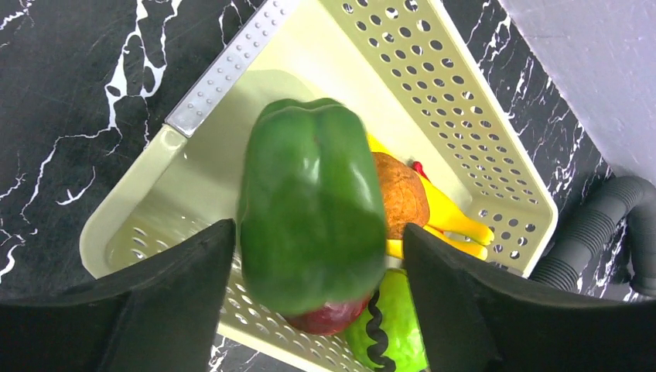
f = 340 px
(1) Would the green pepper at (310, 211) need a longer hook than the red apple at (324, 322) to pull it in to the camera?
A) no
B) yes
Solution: A
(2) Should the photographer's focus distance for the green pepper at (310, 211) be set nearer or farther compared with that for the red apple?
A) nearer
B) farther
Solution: A
